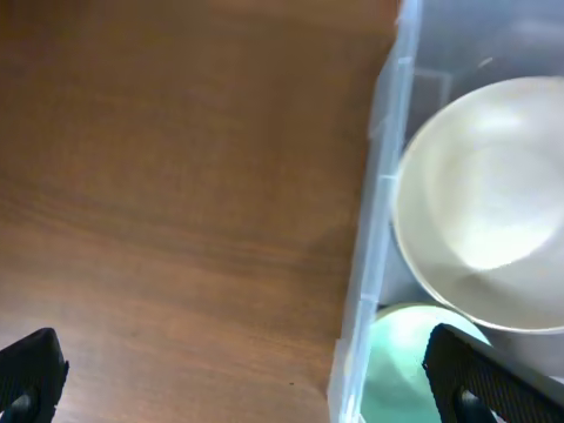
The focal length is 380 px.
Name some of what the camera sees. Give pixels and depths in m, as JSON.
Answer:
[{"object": "container wall", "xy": [371, 235], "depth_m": 0.254}, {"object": "cream bowl", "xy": [512, 212], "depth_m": 0.370}]

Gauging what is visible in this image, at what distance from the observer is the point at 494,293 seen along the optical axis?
35.4 cm

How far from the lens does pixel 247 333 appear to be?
0.38 metres

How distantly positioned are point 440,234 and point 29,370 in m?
0.36

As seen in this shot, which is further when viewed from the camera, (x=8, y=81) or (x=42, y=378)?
(x=8, y=81)

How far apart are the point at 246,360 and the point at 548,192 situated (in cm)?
32.3

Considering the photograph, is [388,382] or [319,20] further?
[319,20]

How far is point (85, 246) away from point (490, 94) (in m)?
0.40

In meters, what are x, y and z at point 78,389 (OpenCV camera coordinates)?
(-0.210, 0.184, 0.373)

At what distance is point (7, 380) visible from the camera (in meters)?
0.07

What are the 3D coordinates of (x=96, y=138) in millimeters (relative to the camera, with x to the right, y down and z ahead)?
(-196, -78, 388)

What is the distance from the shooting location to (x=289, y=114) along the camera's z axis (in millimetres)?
395

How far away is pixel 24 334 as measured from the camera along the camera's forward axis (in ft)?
1.23

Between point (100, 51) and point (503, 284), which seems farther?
point (100, 51)

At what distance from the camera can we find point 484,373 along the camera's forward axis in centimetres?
7.7

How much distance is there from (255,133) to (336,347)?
0.753 feet

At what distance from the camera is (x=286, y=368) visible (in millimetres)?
381

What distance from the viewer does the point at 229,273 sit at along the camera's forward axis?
0.38 metres
